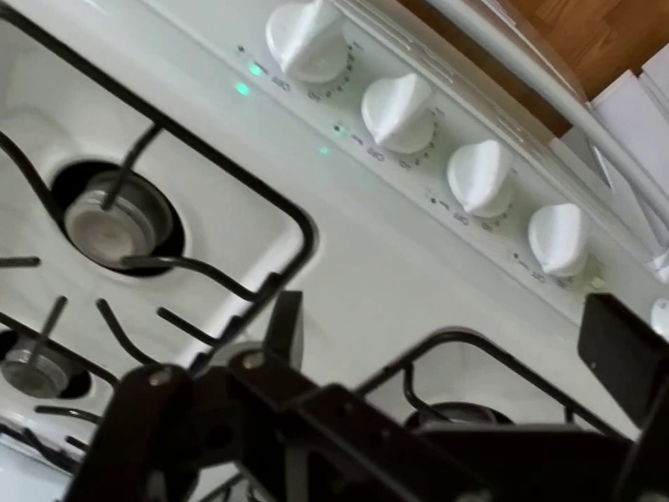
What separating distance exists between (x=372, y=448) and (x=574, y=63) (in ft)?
4.030

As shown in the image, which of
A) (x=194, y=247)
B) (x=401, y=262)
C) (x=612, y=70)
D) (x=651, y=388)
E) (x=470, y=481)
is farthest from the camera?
(x=612, y=70)

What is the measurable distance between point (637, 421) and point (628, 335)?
0.070 feet

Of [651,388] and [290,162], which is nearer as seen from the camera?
[651,388]

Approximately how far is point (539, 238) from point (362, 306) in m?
0.125

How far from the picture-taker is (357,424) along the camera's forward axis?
0.087 meters

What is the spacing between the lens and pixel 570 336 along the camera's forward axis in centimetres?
34.3

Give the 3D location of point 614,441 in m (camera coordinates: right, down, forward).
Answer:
(0.050, 0.034, 0.092)

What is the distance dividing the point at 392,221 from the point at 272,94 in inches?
3.99

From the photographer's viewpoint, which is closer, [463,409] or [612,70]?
[463,409]

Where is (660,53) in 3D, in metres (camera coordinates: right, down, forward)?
(0.637, -0.387, 1.006)

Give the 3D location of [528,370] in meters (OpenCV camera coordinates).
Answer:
(0.130, 0.080, 0.346)

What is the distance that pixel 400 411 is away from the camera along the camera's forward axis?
405mm

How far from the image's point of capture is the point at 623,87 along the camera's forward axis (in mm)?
1050

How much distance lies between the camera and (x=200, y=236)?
35.8cm

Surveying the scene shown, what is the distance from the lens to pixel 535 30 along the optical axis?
106.0 cm

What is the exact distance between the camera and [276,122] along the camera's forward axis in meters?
0.294

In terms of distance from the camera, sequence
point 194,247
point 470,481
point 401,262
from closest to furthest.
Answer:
point 470,481, point 401,262, point 194,247

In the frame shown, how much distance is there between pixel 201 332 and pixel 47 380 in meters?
0.186

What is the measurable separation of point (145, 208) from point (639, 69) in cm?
113.6

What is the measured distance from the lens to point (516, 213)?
35.6cm

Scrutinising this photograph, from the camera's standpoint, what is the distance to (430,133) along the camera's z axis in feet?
1.072

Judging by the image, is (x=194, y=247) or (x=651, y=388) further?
(x=194, y=247)
